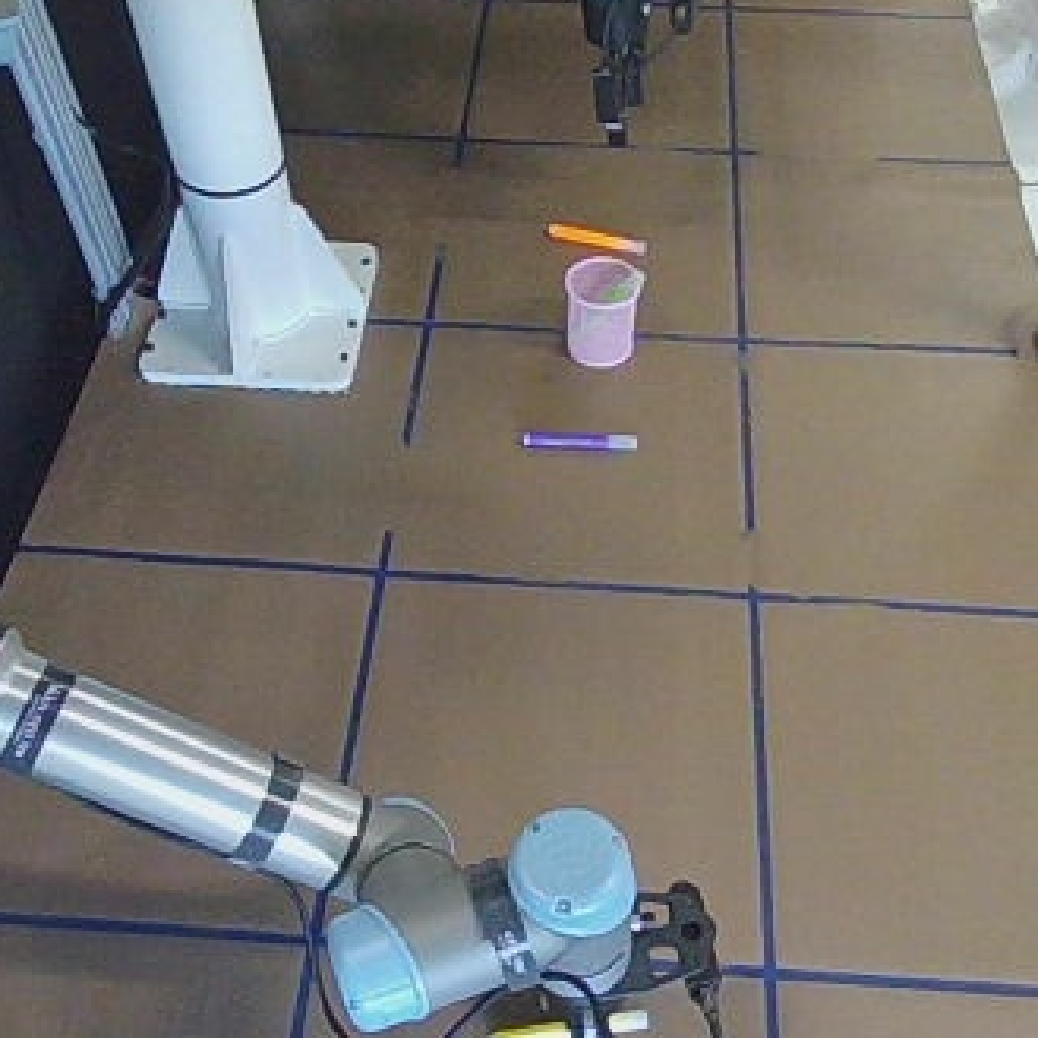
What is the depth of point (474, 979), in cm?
71.0
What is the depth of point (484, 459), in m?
1.348
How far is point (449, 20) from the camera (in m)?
1.897
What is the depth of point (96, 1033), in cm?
97.9
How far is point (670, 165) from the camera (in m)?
1.681
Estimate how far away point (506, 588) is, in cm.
123.8
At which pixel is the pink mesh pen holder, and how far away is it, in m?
(601, 304), 1.387 m
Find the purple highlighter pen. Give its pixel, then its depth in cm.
(534, 436), 136.4 cm
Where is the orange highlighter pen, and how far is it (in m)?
(623, 244), 1.572 m
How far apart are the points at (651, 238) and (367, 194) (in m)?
0.404
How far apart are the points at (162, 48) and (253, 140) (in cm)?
12.5
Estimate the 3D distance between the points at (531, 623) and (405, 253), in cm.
62.5
